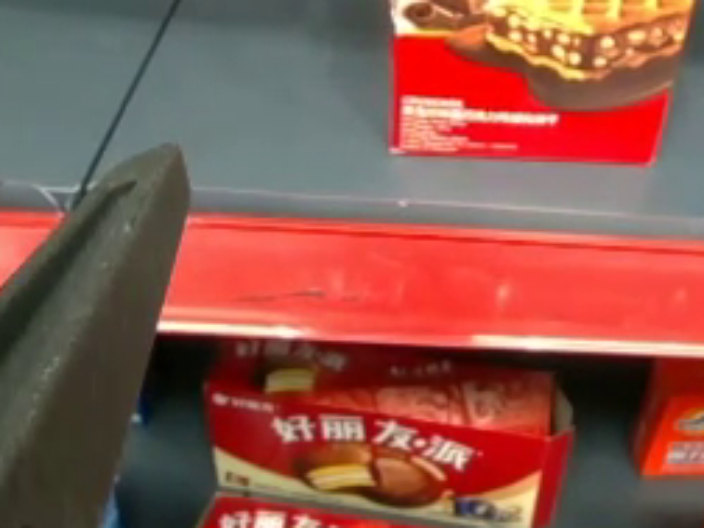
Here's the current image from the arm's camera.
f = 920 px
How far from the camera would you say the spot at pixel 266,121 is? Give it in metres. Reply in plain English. Looks like 0.339 meters.
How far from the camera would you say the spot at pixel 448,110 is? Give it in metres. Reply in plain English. Looks like 0.309 meters.
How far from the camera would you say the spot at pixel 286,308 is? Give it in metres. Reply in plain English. Looks like 0.306 meters.
